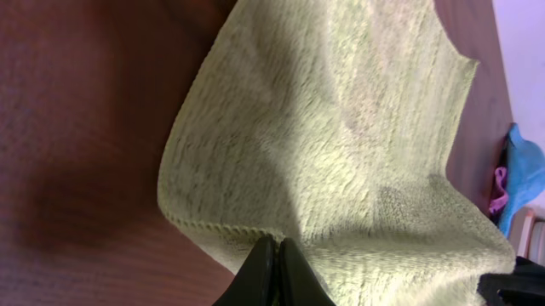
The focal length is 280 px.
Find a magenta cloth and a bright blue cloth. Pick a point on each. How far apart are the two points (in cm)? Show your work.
Magenta cloth: pixel (500, 196), depth: about 52.7 cm
Bright blue cloth: pixel (524, 188), depth: about 53.5 cm
Difference in the image plane: about 5.6 cm
Depth difference = 53.5 - 52.7 = 0.8 cm
Straight-line distance = sqrt(difference in the image plane^2 + depth difference^2) = sqrt(5.6^2 + 0.8^2) = 5.7 cm
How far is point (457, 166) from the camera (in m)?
0.381
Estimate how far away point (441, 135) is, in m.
0.304
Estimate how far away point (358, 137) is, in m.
0.199
